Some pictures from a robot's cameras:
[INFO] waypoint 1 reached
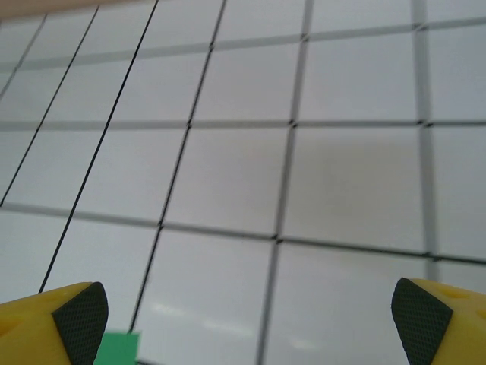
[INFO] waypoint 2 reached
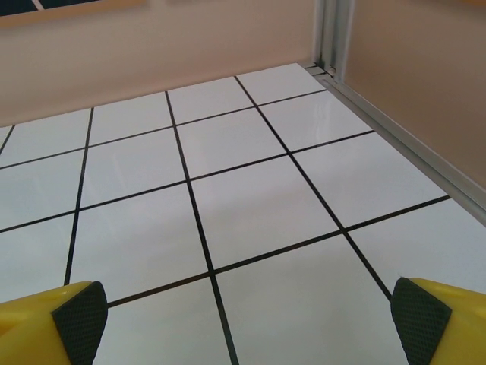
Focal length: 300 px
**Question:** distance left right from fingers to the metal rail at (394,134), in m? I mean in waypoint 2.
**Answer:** 0.168 metres to the right to line up with the metal rail at (394,134).

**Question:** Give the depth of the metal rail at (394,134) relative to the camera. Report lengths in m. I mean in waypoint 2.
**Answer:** 0.333 metres or so.

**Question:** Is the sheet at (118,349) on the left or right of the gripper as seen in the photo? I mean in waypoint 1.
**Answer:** Left for the sheet at (118,349).

